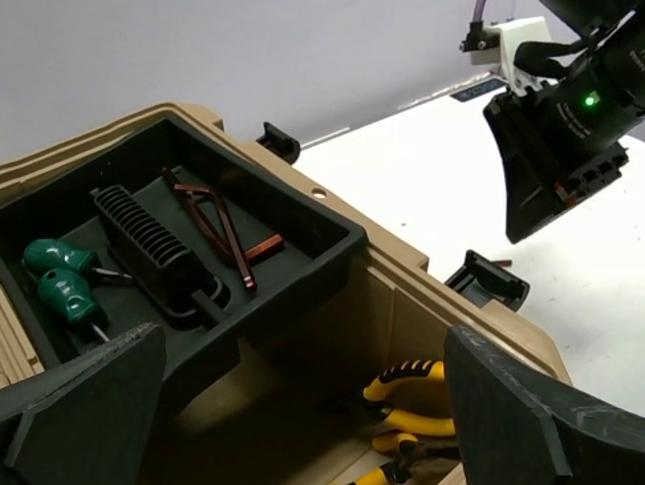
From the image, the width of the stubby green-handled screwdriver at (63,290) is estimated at 0.027 m.
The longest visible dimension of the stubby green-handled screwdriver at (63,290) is 0.059 m.
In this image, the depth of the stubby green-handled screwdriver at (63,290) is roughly 0.375 m.
